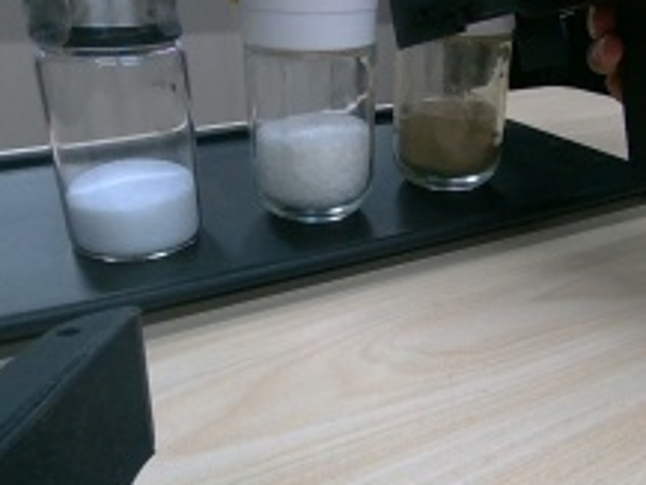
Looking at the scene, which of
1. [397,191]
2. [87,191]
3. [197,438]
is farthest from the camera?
[397,191]

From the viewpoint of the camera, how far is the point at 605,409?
7.83 inches

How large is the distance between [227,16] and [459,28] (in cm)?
147.8

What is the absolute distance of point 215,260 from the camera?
28.2 centimetres

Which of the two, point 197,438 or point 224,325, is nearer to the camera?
point 197,438

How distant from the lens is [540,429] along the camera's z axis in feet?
0.627

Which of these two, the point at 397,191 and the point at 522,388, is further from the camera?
the point at 397,191

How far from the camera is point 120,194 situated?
10.47 inches

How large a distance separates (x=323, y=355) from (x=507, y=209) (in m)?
0.137

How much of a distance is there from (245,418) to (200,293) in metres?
0.067

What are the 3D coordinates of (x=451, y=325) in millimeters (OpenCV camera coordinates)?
(50, 32, 247)

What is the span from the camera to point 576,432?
190mm

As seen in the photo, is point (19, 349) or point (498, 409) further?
point (19, 349)

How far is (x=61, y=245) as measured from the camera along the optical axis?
297 millimetres

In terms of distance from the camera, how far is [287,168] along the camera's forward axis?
0.298 metres

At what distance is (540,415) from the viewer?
198 millimetres

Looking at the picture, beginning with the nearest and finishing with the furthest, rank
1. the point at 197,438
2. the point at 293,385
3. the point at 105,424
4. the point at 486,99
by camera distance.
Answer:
the point at 105,424 < the point at 197,438 < the point at 293,385 < the point at 486,99

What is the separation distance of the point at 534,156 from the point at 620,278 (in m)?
0.150

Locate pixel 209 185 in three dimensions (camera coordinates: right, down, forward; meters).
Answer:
(-0.061, -0.031, 0.365)

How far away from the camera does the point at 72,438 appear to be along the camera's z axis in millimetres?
77

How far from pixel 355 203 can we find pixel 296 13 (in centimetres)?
9.3

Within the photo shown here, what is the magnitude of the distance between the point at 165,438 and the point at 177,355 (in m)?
0.044

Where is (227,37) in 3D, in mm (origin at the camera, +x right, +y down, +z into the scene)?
(-233, -509, 1670)
